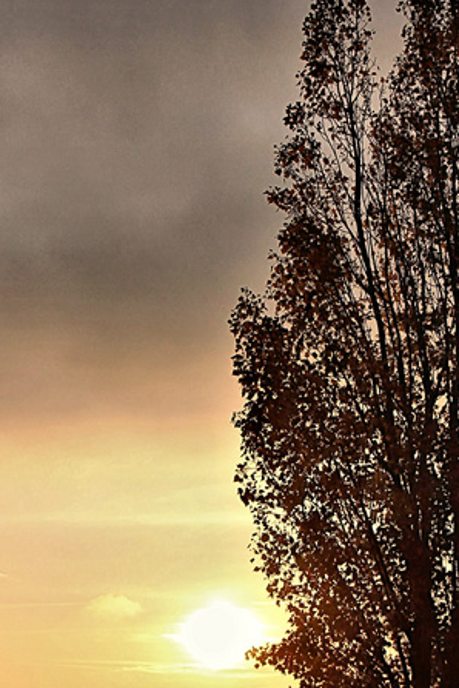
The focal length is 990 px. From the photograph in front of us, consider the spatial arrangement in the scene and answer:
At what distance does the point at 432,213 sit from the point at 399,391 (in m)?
3.88

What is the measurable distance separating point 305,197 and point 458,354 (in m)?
4.83

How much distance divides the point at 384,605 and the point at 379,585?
392 mm

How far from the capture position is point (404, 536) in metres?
19.1

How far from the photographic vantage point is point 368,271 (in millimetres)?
20912

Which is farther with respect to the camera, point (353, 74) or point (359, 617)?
point (353, 74)

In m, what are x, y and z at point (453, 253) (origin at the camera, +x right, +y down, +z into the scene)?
(4.63, -1.87, 20.35)

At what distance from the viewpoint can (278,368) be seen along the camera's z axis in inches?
797

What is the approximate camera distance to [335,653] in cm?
1924

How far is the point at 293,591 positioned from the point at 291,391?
4009mm

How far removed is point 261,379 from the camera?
2031 cm

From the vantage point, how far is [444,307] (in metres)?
20.2

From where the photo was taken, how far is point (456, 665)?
18.5m

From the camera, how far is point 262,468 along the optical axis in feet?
65.8

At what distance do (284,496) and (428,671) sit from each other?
14.2 feet

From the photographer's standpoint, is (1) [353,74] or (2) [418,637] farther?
(1) [353,74]

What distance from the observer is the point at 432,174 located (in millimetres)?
20886

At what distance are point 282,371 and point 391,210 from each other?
4.24 m

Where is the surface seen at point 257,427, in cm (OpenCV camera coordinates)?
(59, 169, 2014)

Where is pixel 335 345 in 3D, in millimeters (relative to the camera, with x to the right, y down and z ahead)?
(2184, 33, 20359)
